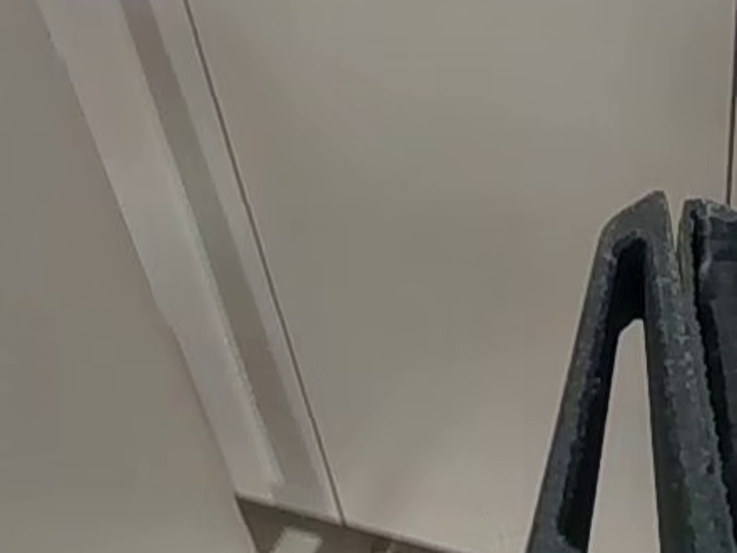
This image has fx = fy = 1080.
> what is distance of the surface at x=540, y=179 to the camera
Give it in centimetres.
59.2 centimetres
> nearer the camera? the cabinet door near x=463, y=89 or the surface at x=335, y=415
the cabinet door near x=463, y=89
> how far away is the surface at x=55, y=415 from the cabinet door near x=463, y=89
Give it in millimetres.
294 millimetres
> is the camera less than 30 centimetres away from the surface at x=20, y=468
no
